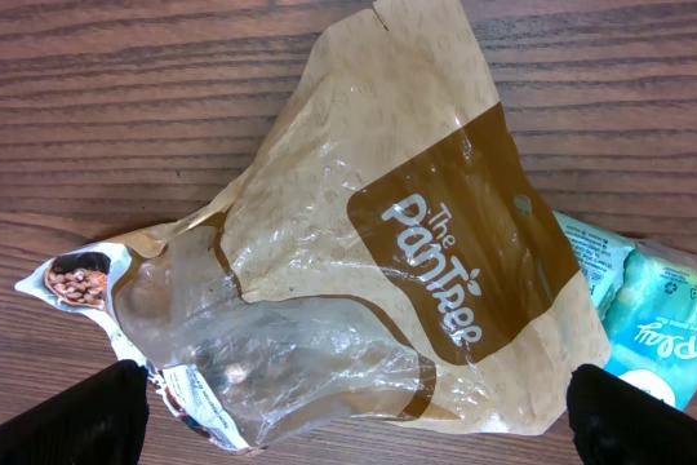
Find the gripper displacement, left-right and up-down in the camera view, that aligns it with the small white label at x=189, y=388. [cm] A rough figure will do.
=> Left 8 centimeters, then down 7 centimeters
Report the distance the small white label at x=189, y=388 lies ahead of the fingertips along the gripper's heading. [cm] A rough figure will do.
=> ~7 centimeters
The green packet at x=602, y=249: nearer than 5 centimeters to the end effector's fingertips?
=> No
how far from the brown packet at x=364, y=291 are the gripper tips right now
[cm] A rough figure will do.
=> ~5 centimeters
